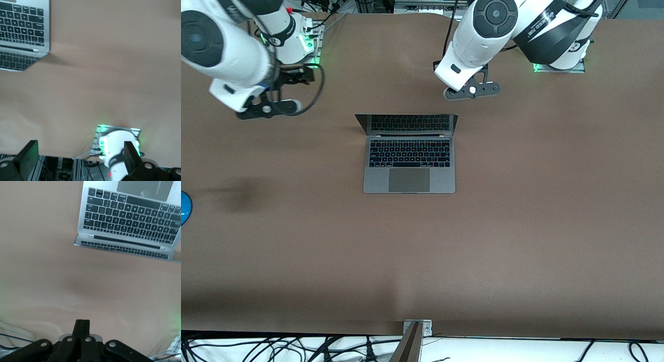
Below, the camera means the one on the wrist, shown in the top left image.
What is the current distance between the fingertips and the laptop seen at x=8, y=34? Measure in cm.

41.1 centimeters

